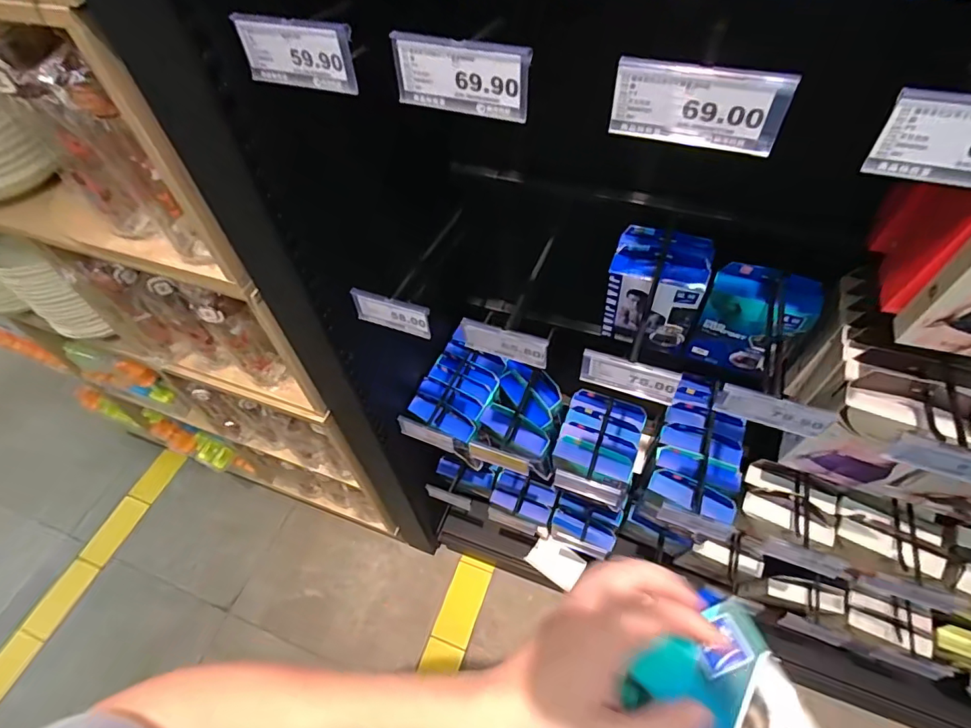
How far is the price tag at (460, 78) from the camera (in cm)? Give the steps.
Endpoints: (395, 68), (528, 84)
Physical size ≈ 9.4 cm
Apparent size = √((528 − 395)² + (84 − 68)²) = 134 px
Focal length ≈ 510 px
Distance from the camera = focal length × physical size ÷ apparent size = 510 × 9.4 ÷ 134 = 35.8 cm
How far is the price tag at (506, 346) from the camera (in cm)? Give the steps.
Endpoints: (455, 331), (547, 356)
Physical size ≈ 10.9 cm
Apparent size = √((547 − 455)² + (356 − 331)²) = 95 px
Distance from the camera = focal length × physical size ÷ apparent size = 510 × 10.9 ÷ 95 = 58.5 cm
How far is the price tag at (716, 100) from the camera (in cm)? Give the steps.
Endpoints: (614, 90), (785, 116)
Physical size ≈ 10.8 cm
Apparent size = √((785 − 614)² + (116 − 90)²) = 173 px
Distance from the camera = focal length × physical size ÷ apparent size = 510 × 10.8 ÷ 173 = 31.8 cm
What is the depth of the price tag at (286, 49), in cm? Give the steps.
Endpoints: (230, 15), (358, 93)
Physical size ≈ 11.5 cm
Apparent size = √((358 − 230)² + (93 − 15)²) = 150 px
Distance from the camera = focal length × physical size ÷ apparent size = 510 × 11.5 ÷ 150 = 39.1 cm
